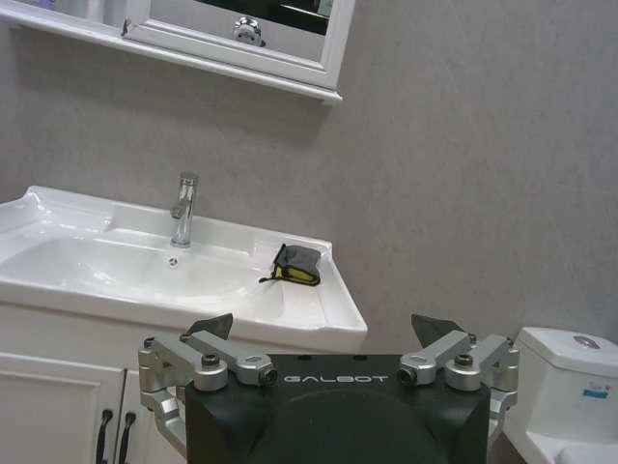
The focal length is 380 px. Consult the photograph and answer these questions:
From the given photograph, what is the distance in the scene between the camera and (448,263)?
1099 millimetres

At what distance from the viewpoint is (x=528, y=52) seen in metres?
0.96

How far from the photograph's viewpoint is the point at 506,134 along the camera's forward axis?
1.01 metres

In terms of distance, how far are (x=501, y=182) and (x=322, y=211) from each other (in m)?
0.51

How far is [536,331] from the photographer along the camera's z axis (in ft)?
3.78

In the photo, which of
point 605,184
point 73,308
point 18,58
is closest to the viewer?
point 73,308

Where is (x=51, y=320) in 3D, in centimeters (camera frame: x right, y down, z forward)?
(-38.3, 13.1, 56.9)

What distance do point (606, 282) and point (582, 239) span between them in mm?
180

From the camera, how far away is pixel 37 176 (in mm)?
945

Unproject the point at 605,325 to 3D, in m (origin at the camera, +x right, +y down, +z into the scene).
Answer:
(0.974, 0.290, 1.193)

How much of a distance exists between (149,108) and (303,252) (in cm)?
52.4

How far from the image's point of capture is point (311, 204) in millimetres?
1022

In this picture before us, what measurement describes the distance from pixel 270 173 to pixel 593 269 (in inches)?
40.19

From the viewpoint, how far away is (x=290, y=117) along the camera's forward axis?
3.136 feet

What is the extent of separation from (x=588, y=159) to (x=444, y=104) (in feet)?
1.50

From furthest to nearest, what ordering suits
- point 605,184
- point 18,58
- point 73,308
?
point 605,184 > point 18,58 > point 73,308

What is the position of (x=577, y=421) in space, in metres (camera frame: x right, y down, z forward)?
(0.809, 0.550, 1.093)

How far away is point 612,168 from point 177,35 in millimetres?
1201

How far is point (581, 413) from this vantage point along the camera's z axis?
3.558 feet

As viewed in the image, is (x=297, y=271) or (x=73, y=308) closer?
(x=73, y=308)

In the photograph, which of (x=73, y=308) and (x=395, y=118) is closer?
(x=73, y=308)

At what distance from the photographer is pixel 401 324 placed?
114.2cm

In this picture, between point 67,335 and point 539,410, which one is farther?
point 539,410
